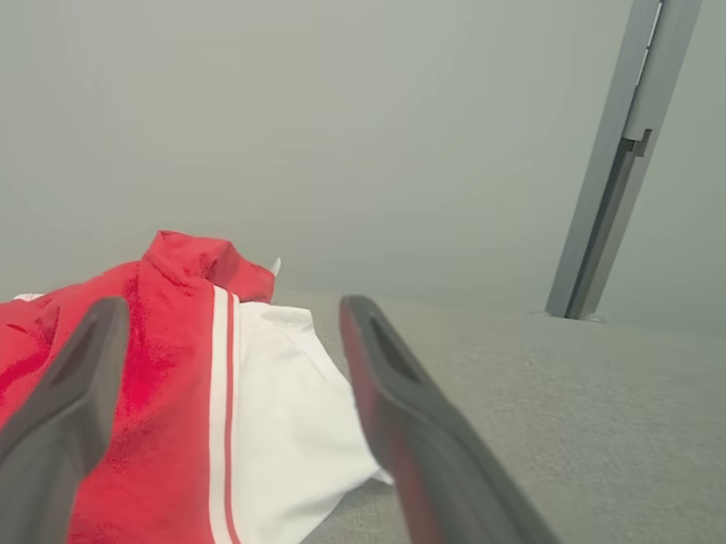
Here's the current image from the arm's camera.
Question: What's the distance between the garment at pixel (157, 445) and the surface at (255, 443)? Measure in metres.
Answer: Approximately 0.053 metres

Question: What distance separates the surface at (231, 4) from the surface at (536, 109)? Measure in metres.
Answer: Approximately 0.398 metres

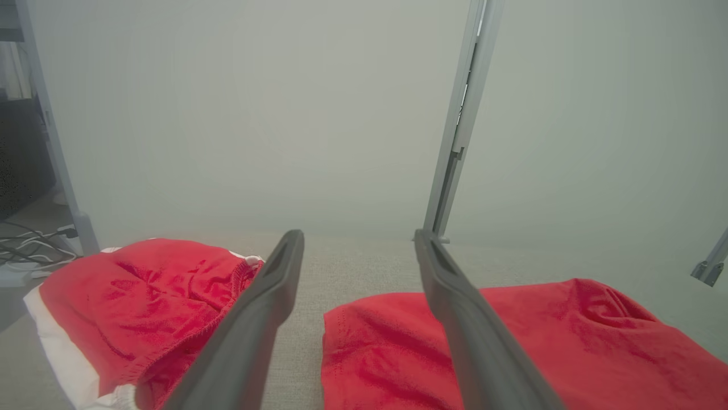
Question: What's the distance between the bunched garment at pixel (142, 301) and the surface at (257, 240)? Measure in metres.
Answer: Approximately 0.192 metres

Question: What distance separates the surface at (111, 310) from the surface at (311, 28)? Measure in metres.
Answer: Approximately 0.584 metres

